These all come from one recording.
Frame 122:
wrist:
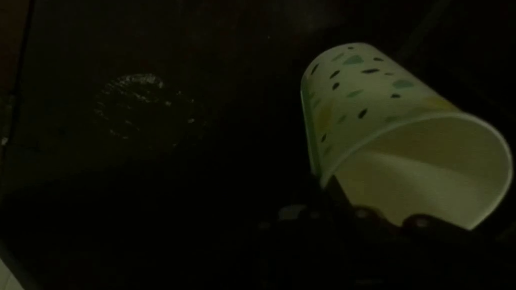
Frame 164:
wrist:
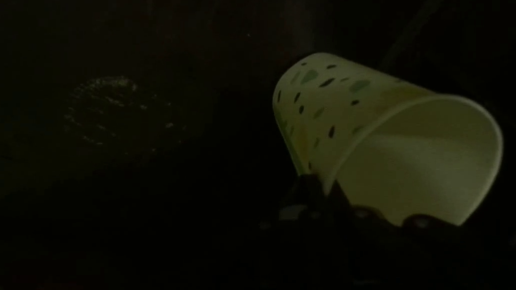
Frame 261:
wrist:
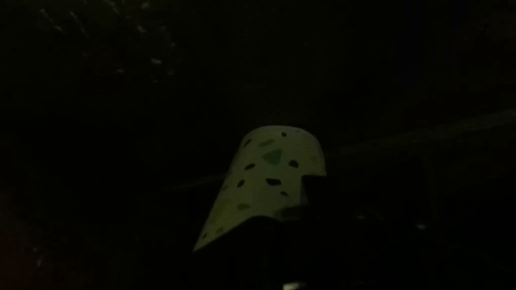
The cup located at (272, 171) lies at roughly 19 cm from the camera.
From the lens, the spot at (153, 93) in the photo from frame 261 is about 22 cm away.
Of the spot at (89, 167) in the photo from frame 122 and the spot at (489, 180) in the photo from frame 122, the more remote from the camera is the spot at (89, 167) in the photo from frame 122.
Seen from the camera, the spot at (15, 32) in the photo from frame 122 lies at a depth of 21 cm.
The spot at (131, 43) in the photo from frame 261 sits 19 cm from the camera.
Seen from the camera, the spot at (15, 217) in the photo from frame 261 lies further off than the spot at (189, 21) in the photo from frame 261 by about 7 cm.
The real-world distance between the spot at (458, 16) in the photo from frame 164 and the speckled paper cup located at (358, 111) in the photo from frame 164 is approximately 14 cm.
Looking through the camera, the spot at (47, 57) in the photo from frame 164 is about 21 cm away.
